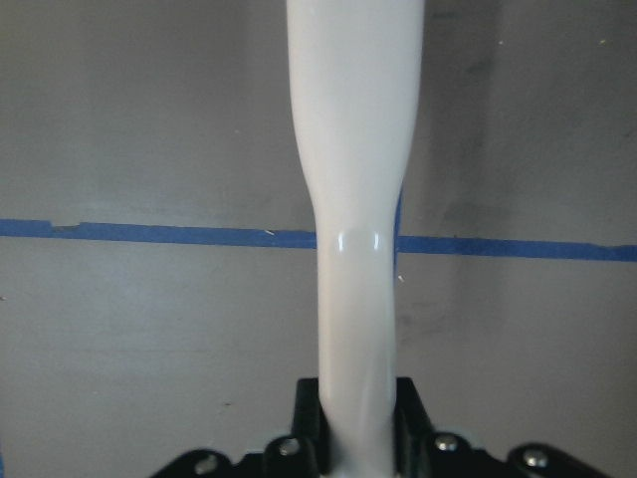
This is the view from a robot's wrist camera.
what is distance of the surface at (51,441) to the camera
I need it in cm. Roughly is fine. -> Around 29 cm.
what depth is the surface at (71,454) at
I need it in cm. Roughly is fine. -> Roughly 30 cm from the viewpoint.
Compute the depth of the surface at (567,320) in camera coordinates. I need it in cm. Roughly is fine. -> About 27 cm.
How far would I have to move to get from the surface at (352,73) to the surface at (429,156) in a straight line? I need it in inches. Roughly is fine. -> Looks like 5 in.
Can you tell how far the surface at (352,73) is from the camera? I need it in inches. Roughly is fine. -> Close to 5 in.
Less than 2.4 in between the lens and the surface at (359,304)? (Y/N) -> N.
